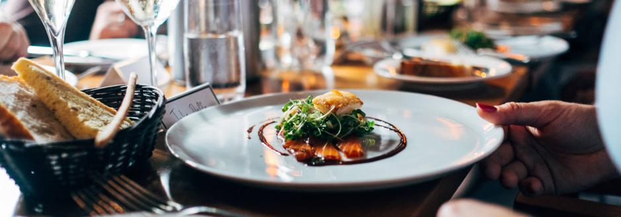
**how long is the blurred plate in background at (452, 59) actually, not in the image
[A] 12 cm
[B] 96 cm
[C] 24 cm
[D] 48 cm**
C

**Report the depth value at the blurred plate in background at (452, 59).
[A] 256 cm
[B] 448 cm
[C] 146 cm**
C

